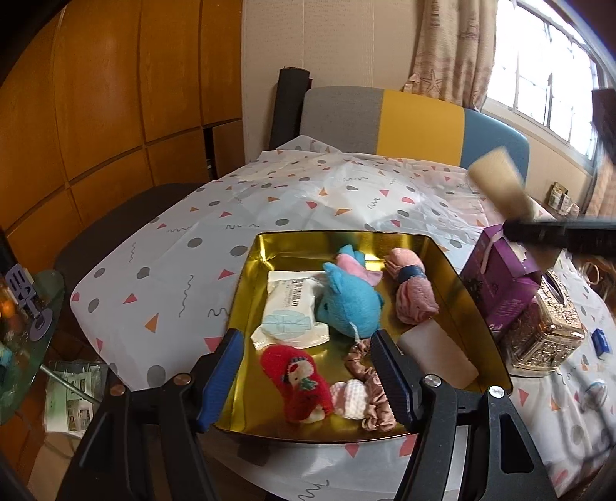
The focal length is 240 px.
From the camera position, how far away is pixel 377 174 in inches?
24.56

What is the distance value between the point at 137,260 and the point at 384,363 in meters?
0.469

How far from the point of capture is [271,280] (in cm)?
31.4

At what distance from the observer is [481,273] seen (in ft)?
0.781

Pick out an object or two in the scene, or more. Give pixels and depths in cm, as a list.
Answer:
- tray (458, 285): 26.6 cm
- blue toy (350, 305): 22.4 cm

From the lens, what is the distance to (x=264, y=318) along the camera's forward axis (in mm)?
248

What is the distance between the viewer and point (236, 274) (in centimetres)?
34.9

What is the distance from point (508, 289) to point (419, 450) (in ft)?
0.762

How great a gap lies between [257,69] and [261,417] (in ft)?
5.336

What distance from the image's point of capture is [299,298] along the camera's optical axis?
260 mm

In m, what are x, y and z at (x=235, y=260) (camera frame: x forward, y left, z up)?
(0.378, 0.115, 0.014)

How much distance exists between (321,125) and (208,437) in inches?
45.17

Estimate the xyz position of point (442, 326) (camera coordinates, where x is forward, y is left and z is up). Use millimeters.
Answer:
(268, -179, -75)

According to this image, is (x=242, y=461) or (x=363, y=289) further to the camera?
(x=363, y=289)

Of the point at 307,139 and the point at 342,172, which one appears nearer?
the point at 342,172

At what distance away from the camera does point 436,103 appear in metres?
0.726

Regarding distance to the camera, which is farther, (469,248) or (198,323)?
(469,248)

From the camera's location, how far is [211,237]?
43.1 cm
